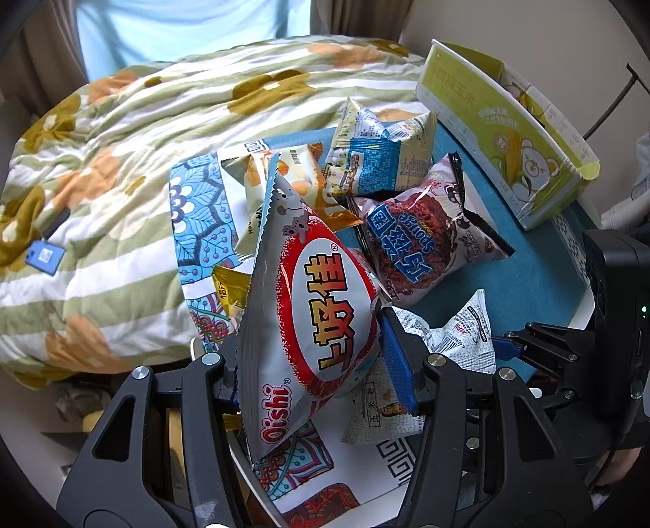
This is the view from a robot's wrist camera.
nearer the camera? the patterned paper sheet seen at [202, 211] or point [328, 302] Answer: point [328, 302]
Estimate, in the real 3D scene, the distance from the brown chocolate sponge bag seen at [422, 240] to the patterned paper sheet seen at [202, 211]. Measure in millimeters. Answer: 219 millimeters
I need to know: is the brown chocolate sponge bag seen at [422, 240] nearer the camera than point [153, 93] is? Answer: yes
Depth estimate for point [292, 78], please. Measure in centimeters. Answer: 67.2 centimeters
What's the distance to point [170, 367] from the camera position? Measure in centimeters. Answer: 43.0 centimeters
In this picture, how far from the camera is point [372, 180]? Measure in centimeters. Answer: 22.4 centimeters
